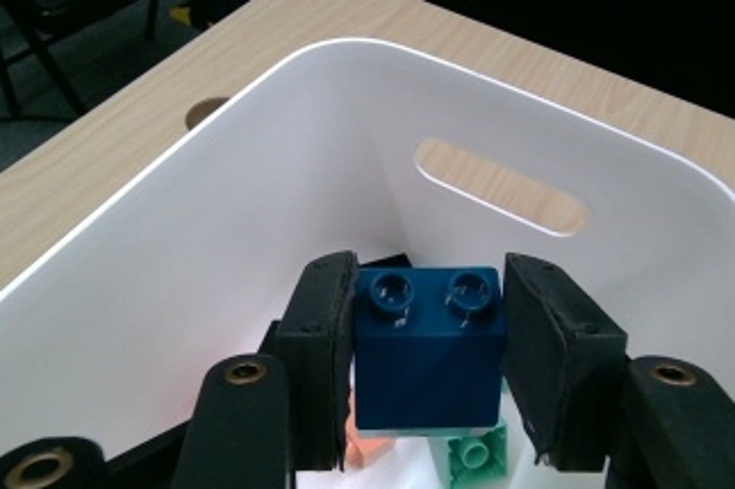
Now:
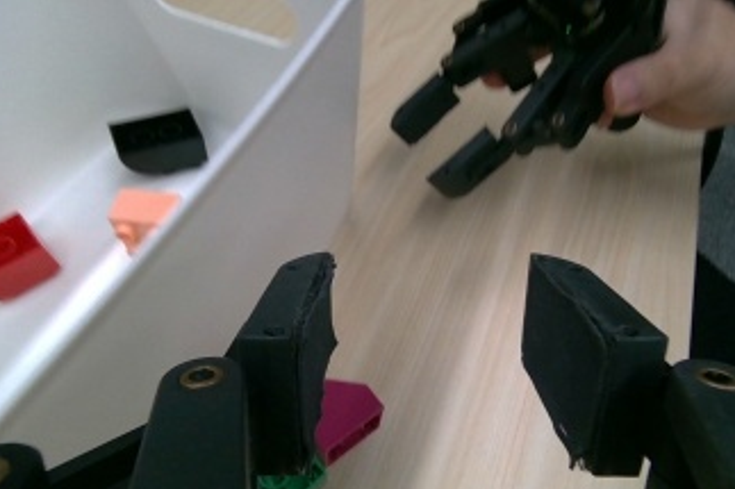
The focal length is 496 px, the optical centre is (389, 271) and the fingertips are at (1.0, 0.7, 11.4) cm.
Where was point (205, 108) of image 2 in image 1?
[424, 254]
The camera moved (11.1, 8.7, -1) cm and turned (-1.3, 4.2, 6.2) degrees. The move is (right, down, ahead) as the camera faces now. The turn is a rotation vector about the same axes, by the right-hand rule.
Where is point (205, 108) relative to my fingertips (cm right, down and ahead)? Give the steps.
Same point in image 1: (424, 254)
Lens distortion: small
Without the rotation = (424, 254) rotated by (1.3, -4.2, -6.2) degrees = (385, 241)
Parallax in x = 385 - 205 = 180 px
Pixels from centre = 385 - 389 = -4 px
Depth = (focal length · move right - pixels from centre · move ahead) / parallax = (496 · 11.1 - (-4) · (-1)) / 180 = (5505.6 - 4) / 180 = 5501.6 / 180 = 30.6 cm
Right of the camera ≈ -11.4 cm
Down from the camera ≈ -10.2 cm
From the fingertips = (right, down, depth) - fingertips = (-11.4, -10.2, 30.6) - (1.0, 0.7, 11.4) = (-12.4, -10.9, 19.2) cm
Would the fingertips close on that exact spot? no
